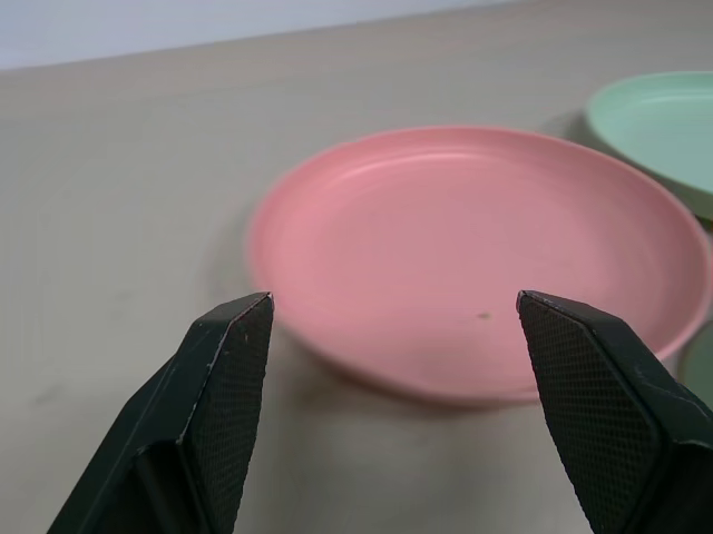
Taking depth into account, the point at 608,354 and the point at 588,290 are 12.9 cm apart.
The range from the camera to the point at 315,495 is 12.4 cm.
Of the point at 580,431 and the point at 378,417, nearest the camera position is the point at 580,431.
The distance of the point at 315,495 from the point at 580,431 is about 7.8 cm.
